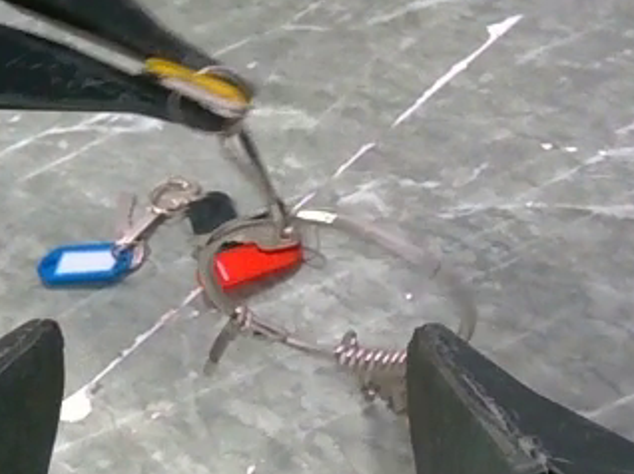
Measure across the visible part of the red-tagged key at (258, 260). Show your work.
Real span ≈ 4.1 cm
Edges: (213, 273), (301, 248)
Apparent span = √((301 − 213)² + (273 − 248)²) = 91 px
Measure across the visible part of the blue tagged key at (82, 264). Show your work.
Real span ≈ 5.1 cm
Edges: (36, 269), (138, 260)
Apparent span = √((138 − 36)² + (269 − 260)²) = 102 px
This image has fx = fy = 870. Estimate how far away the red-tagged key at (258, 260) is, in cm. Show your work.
Depth = focal length × real span ÷ apparent span = 870 × 4.1 ÷ 91 = 39.2 cm
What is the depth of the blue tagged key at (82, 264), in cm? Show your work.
Depth = focal length × real span ÷ apparent span = 870 × 5.1 ÷ 102 = 43.5 cm
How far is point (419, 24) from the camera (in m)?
0.474
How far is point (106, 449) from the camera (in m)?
0.349
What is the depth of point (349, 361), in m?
0.347
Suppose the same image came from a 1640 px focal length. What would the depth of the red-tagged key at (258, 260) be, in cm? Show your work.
Depth = focal length × real span ÷ apparent span = 1640 × 4.1 ÷ 91 = 73.9 cm
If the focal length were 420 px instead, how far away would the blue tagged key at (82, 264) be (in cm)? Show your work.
Depth = focal length × real span ÷ apparent span = 420 × 5.1 ÷ 102 = 21.0 cm
